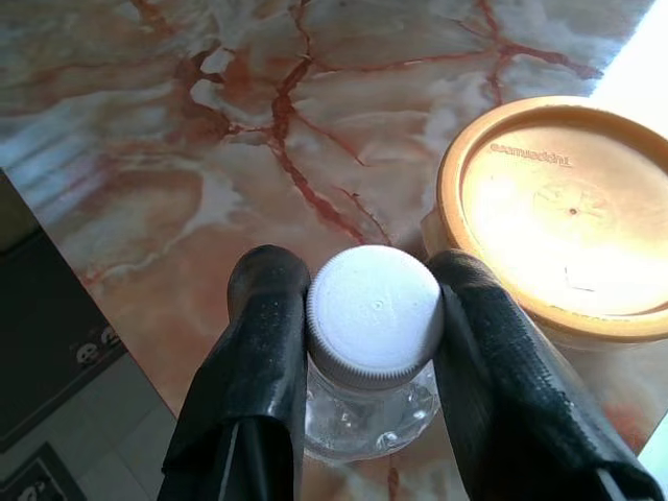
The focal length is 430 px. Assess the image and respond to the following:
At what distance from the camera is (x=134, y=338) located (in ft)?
0.759

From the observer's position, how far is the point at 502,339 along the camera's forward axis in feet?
0.212

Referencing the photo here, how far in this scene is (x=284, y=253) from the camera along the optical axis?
0.098m

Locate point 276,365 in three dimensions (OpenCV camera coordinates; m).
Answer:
(-0.009, 0.017, 0.062)

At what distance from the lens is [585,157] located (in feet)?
0.669

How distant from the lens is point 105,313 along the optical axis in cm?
23.9

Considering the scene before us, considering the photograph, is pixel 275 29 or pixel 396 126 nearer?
pixel 396 126

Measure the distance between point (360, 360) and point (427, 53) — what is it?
304mm

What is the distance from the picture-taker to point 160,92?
320 mm

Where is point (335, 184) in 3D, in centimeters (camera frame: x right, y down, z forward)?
(-0.2, -4.2, 26.8)

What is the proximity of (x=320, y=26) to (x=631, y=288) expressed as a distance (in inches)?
11.62

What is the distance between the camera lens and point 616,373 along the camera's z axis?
20.8 centimetres

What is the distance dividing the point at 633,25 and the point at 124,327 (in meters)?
0.421

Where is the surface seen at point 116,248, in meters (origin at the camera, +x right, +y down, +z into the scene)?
(-0.136, -0.001, 0.258)

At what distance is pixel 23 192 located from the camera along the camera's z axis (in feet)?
0.932

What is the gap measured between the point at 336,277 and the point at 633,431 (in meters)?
0.191

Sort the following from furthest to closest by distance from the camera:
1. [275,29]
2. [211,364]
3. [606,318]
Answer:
[275,29], [606,318], [211,364]

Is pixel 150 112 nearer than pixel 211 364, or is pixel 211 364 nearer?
pixel 211 364

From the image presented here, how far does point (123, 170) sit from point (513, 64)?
28.9 cm

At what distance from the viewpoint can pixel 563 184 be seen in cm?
19.9

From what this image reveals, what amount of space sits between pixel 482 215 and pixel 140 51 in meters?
0.311

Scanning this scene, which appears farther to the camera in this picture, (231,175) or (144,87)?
(144,87)

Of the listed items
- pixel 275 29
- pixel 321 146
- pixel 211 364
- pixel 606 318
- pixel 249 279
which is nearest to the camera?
pixel 211 364
